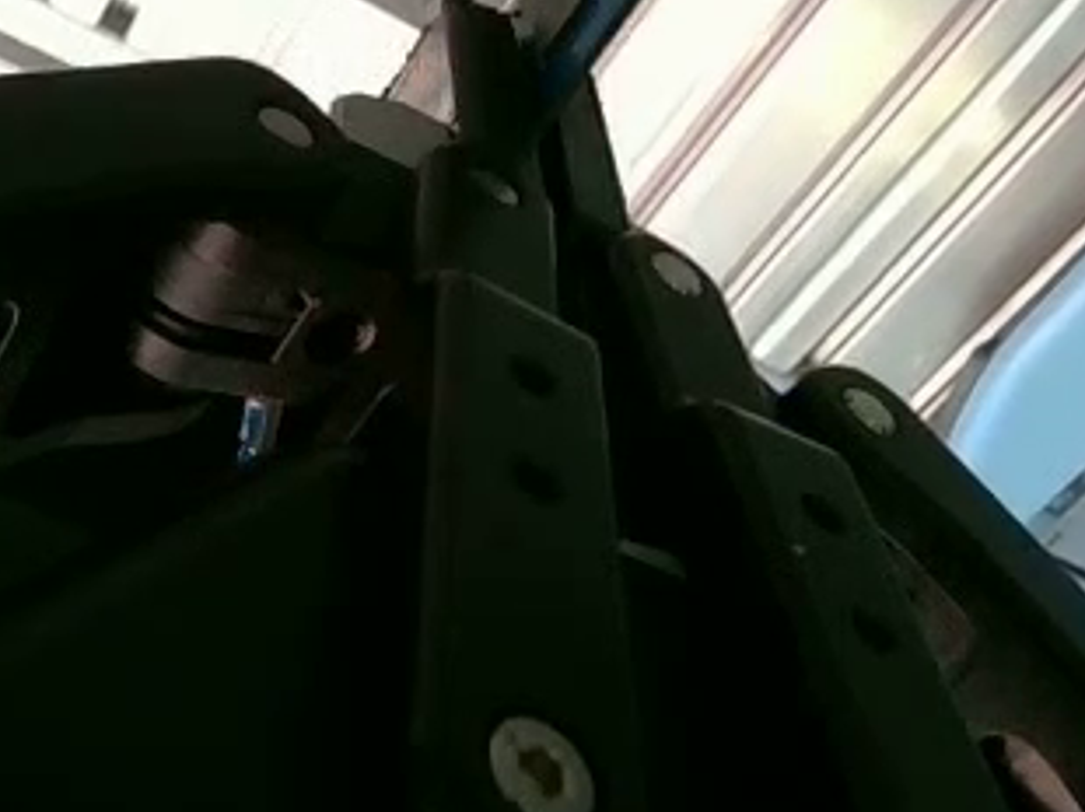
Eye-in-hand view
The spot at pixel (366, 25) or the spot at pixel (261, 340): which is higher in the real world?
The spot at pixel (261, 340)

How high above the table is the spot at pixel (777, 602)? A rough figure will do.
Roughly 28 centimetres

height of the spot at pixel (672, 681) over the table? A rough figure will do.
Roughly 29 centimetres

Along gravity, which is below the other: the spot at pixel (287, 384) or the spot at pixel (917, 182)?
The spot at pixel (917, 182)

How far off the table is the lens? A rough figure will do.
Roughly 35 centimetres

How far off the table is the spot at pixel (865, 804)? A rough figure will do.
Roughly 30 centimetres

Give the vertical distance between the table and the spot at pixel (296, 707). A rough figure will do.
Roughly 30 centimetres

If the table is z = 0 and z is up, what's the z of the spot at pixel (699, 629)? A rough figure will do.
Roughly 28 centimetres

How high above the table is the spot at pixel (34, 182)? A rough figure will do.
Roughly 27 centimetres

